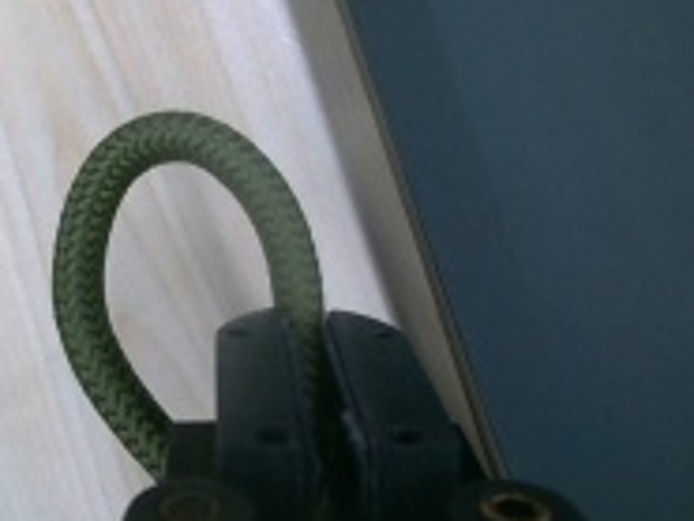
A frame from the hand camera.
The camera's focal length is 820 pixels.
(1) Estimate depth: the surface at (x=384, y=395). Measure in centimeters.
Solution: 9
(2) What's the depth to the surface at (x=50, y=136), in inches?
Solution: 6
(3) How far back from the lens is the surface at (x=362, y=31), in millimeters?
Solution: 165
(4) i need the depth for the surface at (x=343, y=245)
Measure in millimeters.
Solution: 167
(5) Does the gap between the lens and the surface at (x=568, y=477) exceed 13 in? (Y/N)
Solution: N
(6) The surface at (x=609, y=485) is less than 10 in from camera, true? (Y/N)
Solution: Y
